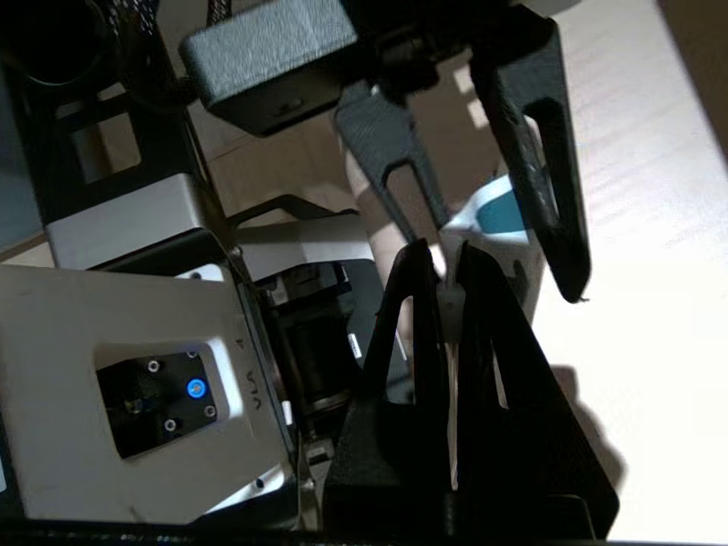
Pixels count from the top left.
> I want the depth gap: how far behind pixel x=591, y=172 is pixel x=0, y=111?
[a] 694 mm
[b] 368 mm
[a]
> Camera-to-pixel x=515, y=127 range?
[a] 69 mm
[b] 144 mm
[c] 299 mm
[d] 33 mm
[b]
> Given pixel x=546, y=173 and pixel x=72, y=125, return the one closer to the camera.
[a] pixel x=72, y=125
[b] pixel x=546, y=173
[b]
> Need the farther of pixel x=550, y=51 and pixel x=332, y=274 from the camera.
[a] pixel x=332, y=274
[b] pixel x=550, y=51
[a]
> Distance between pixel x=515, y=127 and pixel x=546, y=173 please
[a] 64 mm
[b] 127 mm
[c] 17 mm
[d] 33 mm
[c]
